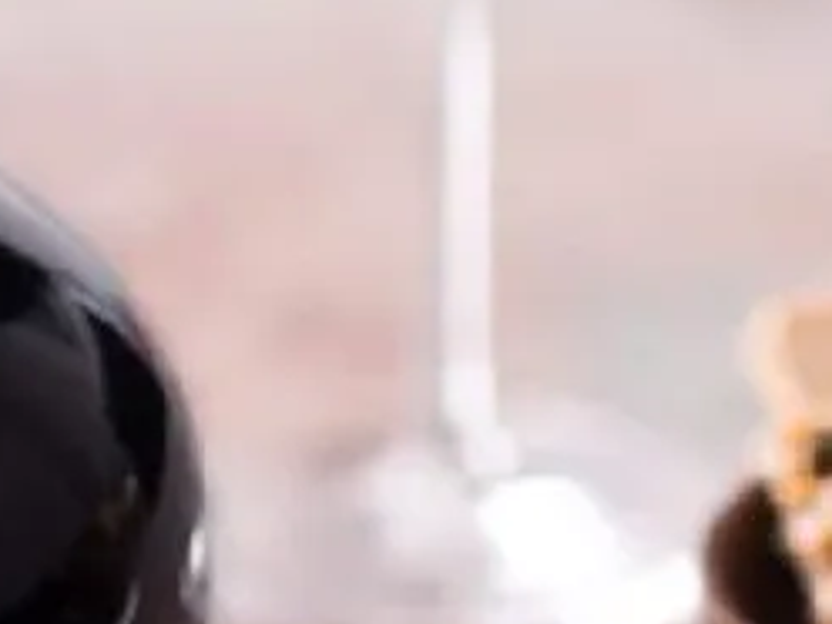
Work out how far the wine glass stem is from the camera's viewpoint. Looking through the camera, the wine glass stem is about 1.119 meters away.
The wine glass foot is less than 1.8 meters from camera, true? yes
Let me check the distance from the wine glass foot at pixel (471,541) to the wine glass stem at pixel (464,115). The distance of the wine glass foot at pixel (471,541) from the wine glass stem at pixel (464,115) is about 0.067 meters.
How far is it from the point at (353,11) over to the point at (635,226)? The distance of the point at (353,11) from the point at (635,226) is about 0.109 meters.
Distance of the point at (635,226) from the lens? From the viewpoint of this photo, the point at (635,226) is 1.187 meters away.
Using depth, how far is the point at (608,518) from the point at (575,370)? The direct distance between the point at (608,518) and the point at (575,370) works out to 0.057 meters.
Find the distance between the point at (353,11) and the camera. Along the camera's viewing axis, the point at (353,11) is 1.284 meters out.
